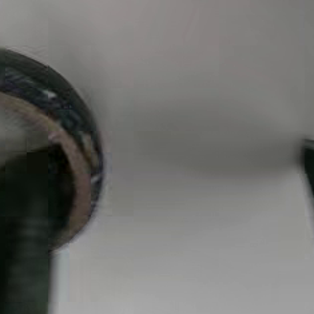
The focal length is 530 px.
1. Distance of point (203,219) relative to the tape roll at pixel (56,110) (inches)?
1.5 inches
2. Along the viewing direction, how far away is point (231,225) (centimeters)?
10.7 centimeters
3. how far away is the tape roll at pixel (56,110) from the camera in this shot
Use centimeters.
9.0 centimeters
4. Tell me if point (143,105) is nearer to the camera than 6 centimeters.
no
